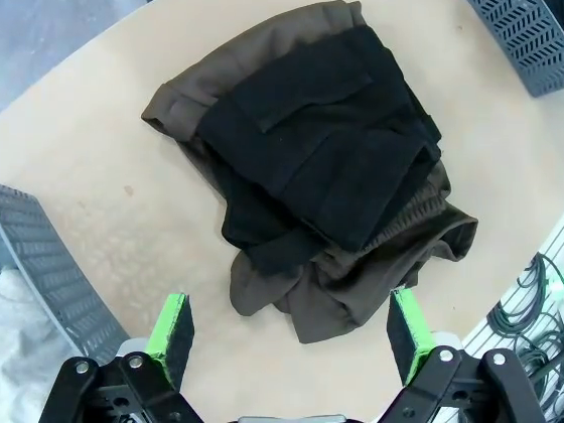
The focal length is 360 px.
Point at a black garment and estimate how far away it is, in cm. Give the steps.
Pixel: (324, 133)
Opposite edges: (262, 70), (367, 241)
Size in the image = sqrt((367 - 262)^2 + (241 - 70)^2) = 201 px
True size: about 16.7 cm
Depth = focal length * true size / size in the image = 360 * 16.7 / 201 = 29.9 cm
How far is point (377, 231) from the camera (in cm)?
32.1
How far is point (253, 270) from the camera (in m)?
0.351
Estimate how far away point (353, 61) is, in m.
0.323
